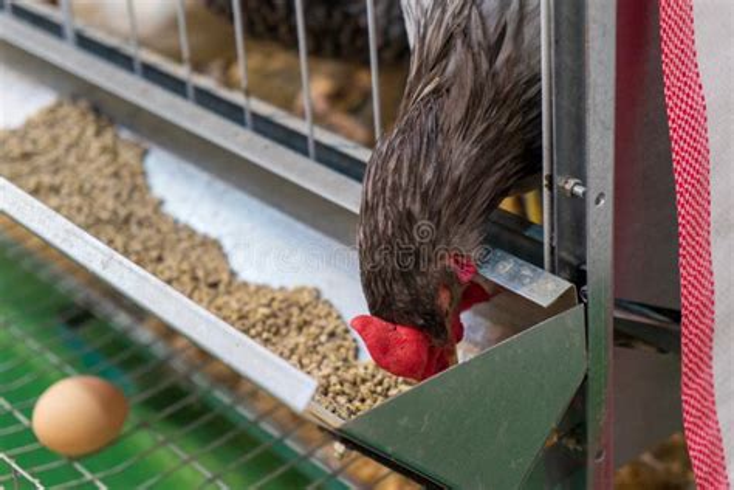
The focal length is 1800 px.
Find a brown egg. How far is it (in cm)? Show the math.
Pixel: (79, 414)
Edges: (33, 428), (126, 400)
Size in the image = √((126 - 33)² + (428 - 400)²) = 97 px
Real size ≈ 5.2 cm
Depth = focal length × real size / size in the image = 1800 × 5.2 / 97 = 96.5 cm
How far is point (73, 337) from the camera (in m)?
1.140
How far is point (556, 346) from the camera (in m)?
0.802
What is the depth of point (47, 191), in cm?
109.3
